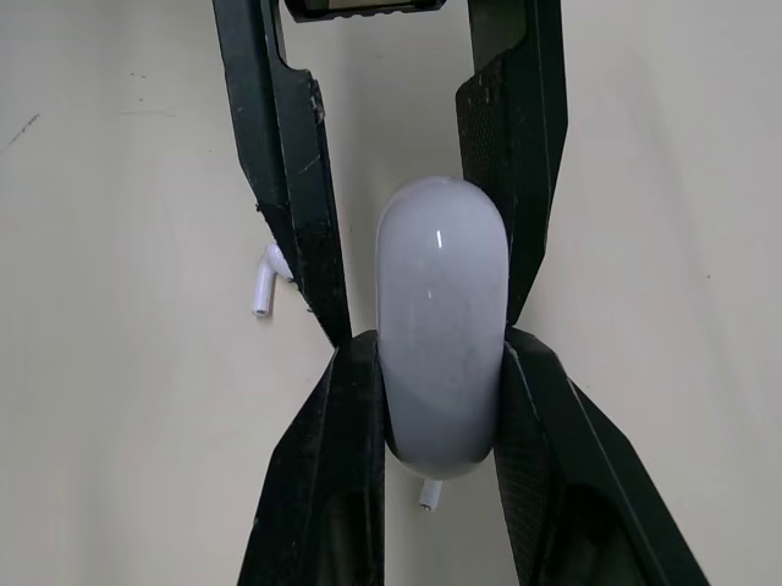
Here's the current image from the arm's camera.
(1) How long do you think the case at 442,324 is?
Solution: 2.0 inches
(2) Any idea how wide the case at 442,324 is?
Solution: 0.8 inches
